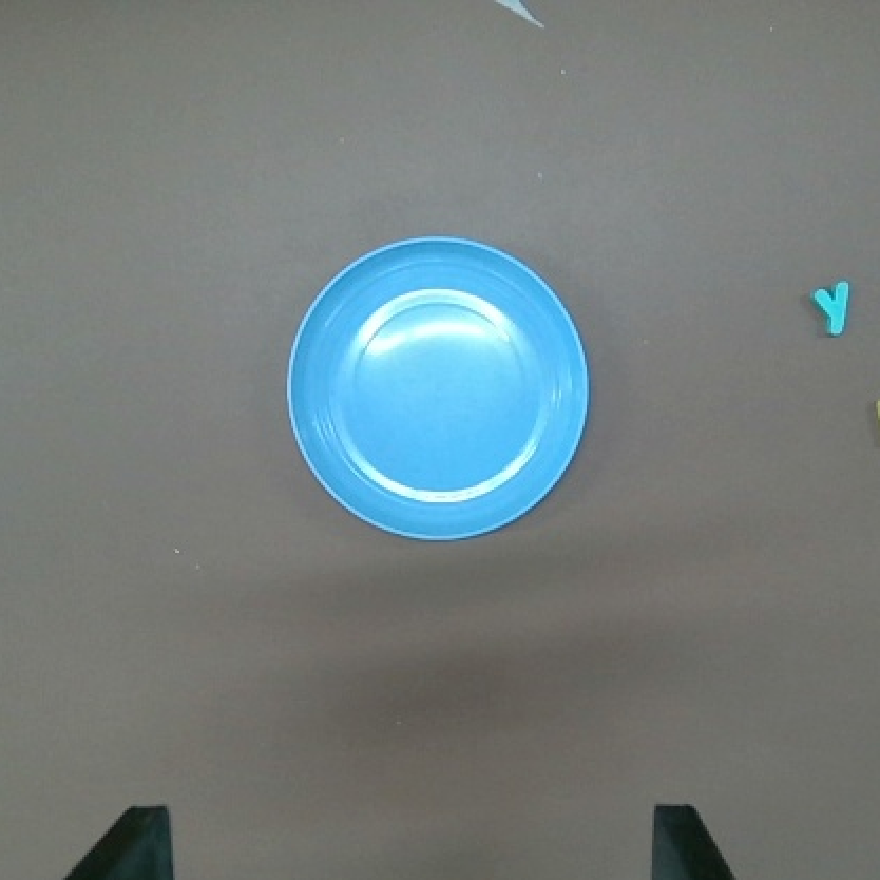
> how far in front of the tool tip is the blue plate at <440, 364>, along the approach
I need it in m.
0.399 metres
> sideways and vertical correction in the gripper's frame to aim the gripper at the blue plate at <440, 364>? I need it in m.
left 0.008 metres, up 0.130 metres
